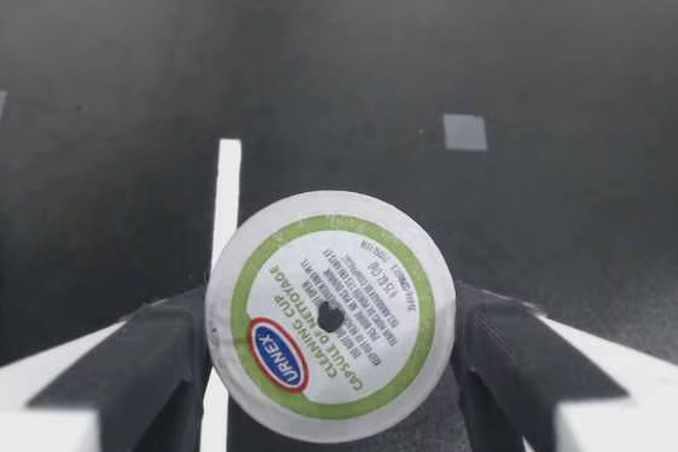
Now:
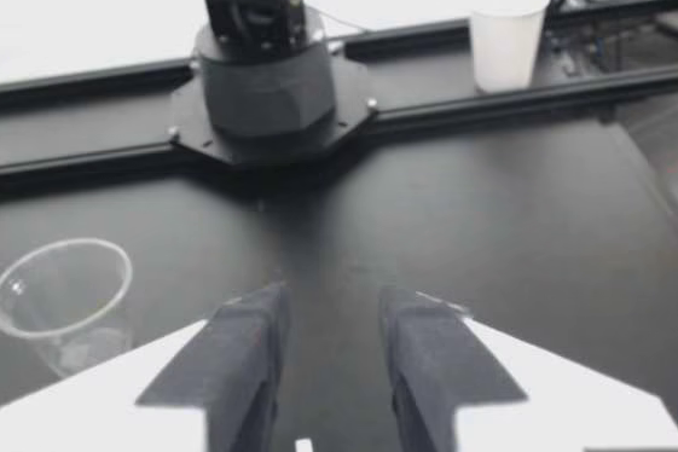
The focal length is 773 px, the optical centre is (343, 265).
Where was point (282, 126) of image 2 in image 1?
out of view
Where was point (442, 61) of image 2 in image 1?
out of view
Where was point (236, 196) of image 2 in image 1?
out of view
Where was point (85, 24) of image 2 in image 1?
out of view
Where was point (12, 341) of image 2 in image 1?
out of view
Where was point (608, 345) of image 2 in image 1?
out of view
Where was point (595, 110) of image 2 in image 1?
out of view
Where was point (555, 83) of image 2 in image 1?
out of view
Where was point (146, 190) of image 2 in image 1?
out of view
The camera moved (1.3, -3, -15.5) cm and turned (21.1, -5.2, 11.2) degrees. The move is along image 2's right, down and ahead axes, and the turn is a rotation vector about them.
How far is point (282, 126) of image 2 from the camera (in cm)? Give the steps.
Same point in image 1: out of view, so can't triangulate
Estimated depth ~ 68.2 cm
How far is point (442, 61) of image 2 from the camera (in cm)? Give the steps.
Same point in image 1: out of view, so can't triangulate
Estimated depth ~ 80.5 cm
